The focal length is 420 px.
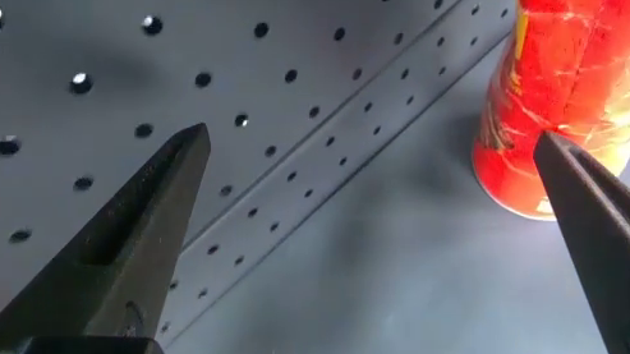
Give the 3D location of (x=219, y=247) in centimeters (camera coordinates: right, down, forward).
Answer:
(-4.5, 3.4, 20.2)

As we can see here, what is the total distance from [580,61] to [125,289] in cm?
14.0

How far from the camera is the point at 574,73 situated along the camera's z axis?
0.130 meters

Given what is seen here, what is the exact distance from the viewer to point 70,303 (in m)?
0.074

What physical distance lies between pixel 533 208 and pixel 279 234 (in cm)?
12.9

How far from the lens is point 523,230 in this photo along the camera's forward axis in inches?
7.84

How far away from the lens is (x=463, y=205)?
8.36 inches

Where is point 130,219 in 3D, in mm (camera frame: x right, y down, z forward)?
(-40, 9, 94)

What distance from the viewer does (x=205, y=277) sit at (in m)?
0.212

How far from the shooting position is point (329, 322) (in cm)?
21.3

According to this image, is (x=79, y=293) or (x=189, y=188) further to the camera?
(x=189, y=188)

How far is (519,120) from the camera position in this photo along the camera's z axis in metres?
0.159

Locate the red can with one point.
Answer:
(588, 72)

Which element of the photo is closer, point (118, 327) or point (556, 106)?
point (118, 327)

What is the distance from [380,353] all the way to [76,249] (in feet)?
0.516

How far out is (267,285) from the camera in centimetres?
22.8

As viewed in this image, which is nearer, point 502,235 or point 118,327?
point 118,327

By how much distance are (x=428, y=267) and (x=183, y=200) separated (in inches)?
5.43
